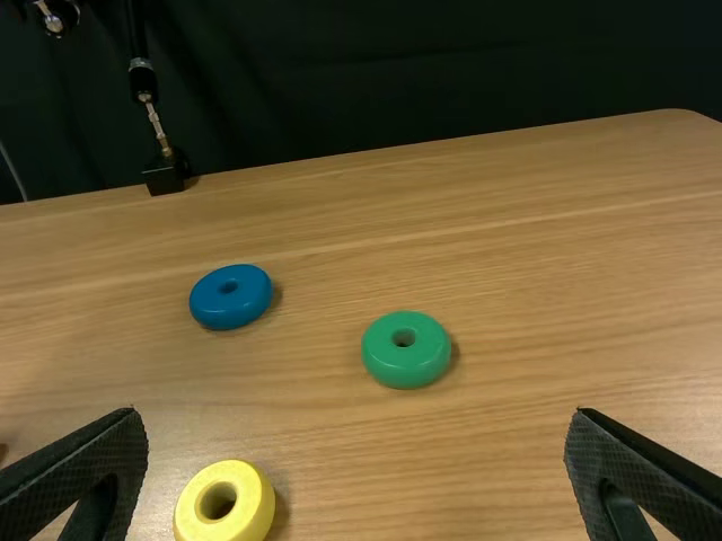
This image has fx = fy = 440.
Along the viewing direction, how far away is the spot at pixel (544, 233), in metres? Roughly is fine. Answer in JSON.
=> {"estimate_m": 0.39}
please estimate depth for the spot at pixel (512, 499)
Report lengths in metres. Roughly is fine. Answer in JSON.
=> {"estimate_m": 0.21}
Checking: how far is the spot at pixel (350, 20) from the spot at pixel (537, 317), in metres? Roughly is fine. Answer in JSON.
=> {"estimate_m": 0.50}
